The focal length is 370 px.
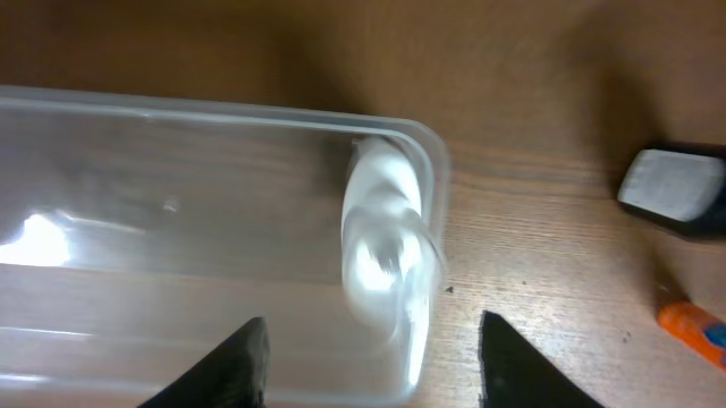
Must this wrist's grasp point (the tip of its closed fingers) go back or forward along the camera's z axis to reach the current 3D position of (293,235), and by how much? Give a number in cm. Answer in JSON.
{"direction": "forward", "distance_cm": 16.5}

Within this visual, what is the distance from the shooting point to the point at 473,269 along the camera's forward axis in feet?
0.866

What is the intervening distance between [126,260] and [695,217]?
355 millimetres

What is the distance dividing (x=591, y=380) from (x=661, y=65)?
0.764 ft

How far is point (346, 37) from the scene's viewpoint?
0.752 ft

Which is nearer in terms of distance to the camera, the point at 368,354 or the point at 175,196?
the point at 175,196

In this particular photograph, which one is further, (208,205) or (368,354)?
(368,354)

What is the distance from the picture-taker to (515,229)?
0.257m

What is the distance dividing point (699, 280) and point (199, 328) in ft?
1.215

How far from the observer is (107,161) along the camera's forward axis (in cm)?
24.8

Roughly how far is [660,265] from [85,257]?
1.364ft

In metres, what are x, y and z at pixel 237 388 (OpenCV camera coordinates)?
(-0.025, 0.038, 0.074)

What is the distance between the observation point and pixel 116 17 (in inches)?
8.98

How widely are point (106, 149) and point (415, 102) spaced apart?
210 millimetres

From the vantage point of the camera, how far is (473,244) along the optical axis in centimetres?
25.9

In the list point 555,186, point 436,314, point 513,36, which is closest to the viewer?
point 513,36

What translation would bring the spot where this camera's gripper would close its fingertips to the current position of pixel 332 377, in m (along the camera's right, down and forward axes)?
(-0.021, 0.102, 0.191)

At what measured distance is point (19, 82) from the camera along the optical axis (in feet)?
0.779

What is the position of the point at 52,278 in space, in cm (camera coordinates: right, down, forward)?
(-22.7, 5.6, 26.9)

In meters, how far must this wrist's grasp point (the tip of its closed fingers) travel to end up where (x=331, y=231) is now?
0.166

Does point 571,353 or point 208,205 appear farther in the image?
point 571,353

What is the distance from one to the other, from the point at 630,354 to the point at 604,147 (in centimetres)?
16.3

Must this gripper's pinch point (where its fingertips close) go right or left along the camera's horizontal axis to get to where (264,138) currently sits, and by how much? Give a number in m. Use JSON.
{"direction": "left", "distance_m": 0.063}

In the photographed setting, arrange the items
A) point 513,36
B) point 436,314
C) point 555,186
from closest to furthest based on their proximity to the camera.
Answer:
point 513,36 → point 555,186 → point 436,314

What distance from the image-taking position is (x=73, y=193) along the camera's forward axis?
9.98 inches

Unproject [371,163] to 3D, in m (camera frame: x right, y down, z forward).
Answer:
(0.005, -0.016, 0.148)

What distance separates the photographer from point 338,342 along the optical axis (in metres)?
0.279
